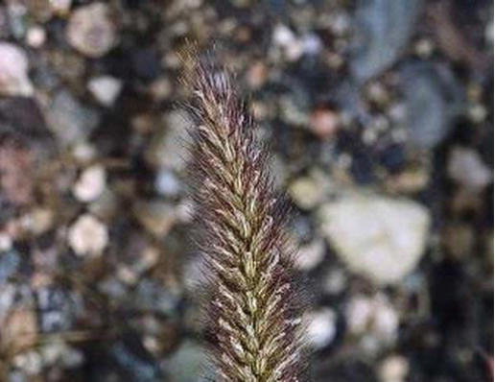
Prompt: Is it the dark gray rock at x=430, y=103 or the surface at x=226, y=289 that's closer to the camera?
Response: The closer one is the surface at x=226, y=289.

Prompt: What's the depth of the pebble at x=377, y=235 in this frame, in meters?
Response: Roughly 0.504m.

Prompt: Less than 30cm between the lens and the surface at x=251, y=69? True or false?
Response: False.

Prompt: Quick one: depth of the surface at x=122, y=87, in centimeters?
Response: About 49.1cm.

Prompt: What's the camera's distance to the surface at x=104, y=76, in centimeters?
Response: Its depth is about 49.0cm.

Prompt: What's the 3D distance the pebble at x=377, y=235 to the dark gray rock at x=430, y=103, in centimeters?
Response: Around 3.5cm, point to point.

